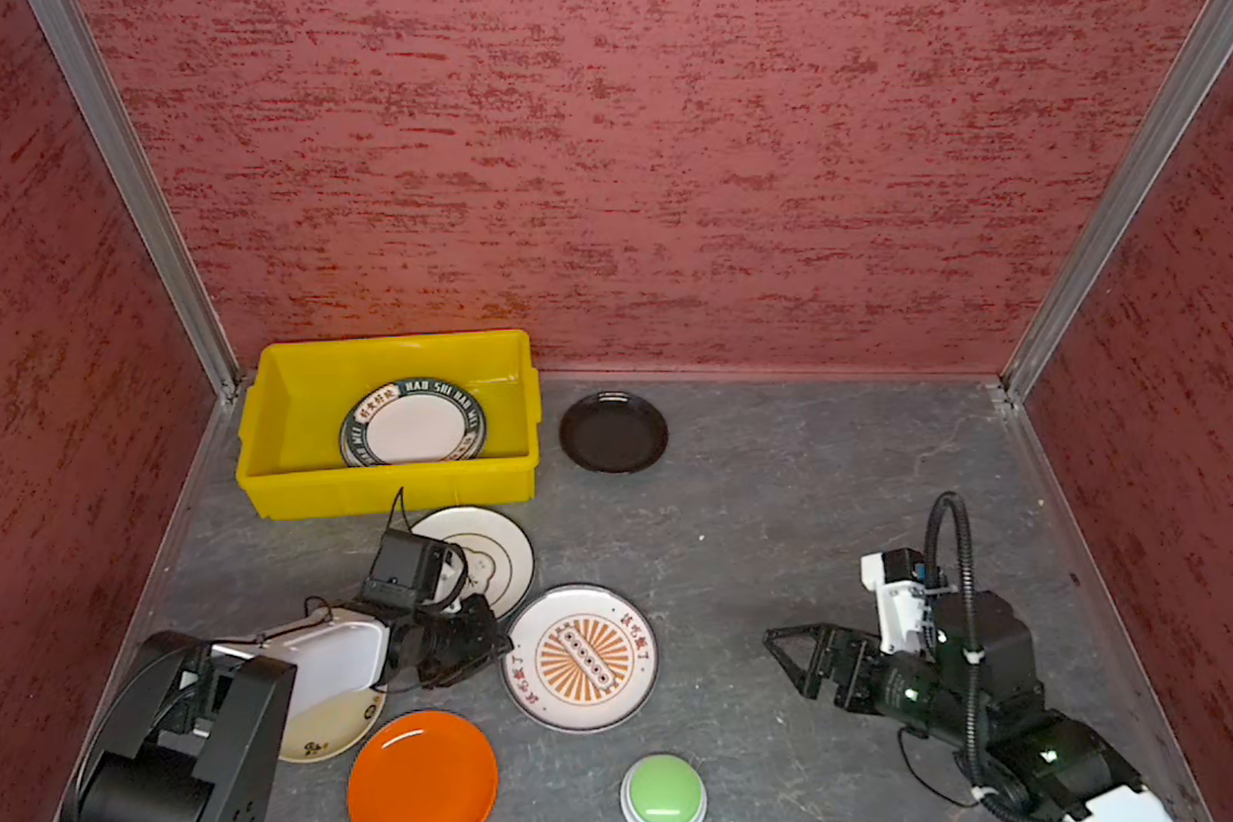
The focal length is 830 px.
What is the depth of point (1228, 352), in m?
0.882
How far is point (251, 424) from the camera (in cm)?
106.2
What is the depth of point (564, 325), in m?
1.206
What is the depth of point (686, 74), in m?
0.925
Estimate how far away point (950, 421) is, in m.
1.205
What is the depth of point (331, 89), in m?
0.940
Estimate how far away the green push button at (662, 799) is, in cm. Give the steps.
Actual size ~ 9.1 cm
Endpoints: (617, 799), (708, 799)
Size in the image = 708 - 617 = 91 px
Distance from the camera = focal length * actual size / size in the image = 830 * 9.1 / 91 = 83.0 cm
